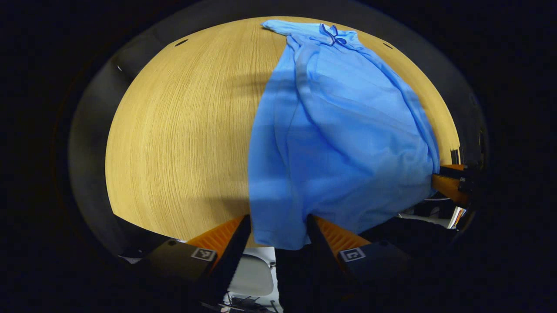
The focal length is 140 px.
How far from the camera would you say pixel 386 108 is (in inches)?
6.21

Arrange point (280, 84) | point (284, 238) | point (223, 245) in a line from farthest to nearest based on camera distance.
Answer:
point (280, 84), point (284, 238), point (223, 245)

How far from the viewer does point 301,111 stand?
0.516 ft

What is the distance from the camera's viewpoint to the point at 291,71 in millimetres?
164

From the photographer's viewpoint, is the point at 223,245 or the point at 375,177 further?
the point at 375,177

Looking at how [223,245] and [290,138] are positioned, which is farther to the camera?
[290,138]

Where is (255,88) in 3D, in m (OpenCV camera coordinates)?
(-0.031, -0.109, 0.165)

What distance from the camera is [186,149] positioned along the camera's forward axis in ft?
0.505

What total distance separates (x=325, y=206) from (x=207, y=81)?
10.43 inches

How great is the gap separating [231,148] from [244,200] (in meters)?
0.069

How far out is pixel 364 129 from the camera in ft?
0.497

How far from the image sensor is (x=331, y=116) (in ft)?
0.500

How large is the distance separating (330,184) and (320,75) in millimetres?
168

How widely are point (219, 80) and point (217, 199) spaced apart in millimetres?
196

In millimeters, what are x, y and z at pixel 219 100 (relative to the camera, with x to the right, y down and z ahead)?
(-79, -92, 163)

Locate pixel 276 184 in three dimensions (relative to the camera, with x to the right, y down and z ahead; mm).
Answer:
(-1, 31, 149)

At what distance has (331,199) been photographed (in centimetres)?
14.6

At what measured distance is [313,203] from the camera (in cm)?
14.6

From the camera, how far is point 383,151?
0.149 metres

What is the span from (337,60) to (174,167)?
0.319m

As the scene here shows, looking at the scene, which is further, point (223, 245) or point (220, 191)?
point (220, 191)

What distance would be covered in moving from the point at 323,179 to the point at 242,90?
167 mm

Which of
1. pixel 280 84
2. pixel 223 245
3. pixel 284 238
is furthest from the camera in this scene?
pixel 280 84
